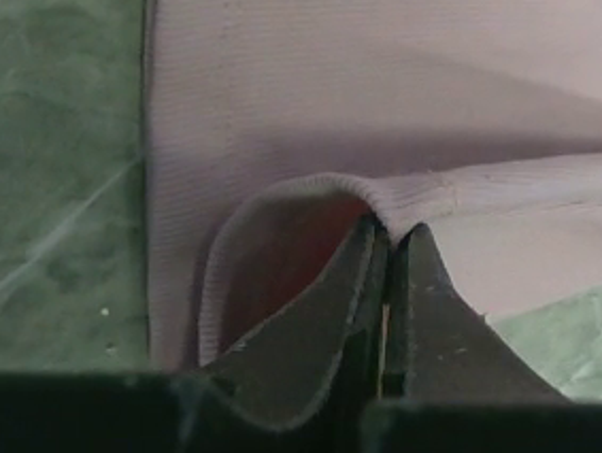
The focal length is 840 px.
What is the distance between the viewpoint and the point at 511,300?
0.261 m

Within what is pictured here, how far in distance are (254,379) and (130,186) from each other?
0.335ft

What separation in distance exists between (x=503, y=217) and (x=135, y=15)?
120 millimetres

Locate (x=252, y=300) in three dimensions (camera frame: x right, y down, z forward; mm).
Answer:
(-11, 17, 200)

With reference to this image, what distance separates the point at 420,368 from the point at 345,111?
0.119 metres

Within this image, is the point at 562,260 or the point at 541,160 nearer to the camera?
the point at 541,160

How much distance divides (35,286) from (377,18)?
9.1cm

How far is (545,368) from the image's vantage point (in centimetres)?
30.0

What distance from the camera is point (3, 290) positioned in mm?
173

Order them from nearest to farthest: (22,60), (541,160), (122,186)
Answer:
(22,60) → (122,186) → (541,160)

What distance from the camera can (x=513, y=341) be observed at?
0.280 meters

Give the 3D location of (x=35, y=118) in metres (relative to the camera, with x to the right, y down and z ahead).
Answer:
(-0.048, -0.020, 0.159)

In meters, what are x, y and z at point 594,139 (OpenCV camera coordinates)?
(0.091, -0.027, 0.248)

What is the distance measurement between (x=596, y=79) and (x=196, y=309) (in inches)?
5.21

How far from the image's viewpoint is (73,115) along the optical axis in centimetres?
16.3

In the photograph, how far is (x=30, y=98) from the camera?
0.158 m

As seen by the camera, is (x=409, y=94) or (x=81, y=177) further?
(x=409, y=94)

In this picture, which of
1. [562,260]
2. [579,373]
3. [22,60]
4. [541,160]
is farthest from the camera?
[579,373]

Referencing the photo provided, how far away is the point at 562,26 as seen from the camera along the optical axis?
0.714ft

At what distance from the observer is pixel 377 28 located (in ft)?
0.618

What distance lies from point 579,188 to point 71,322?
0.471 ft

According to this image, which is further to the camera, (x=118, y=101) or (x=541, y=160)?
(x=541, y=160)

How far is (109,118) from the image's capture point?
167 millimetres
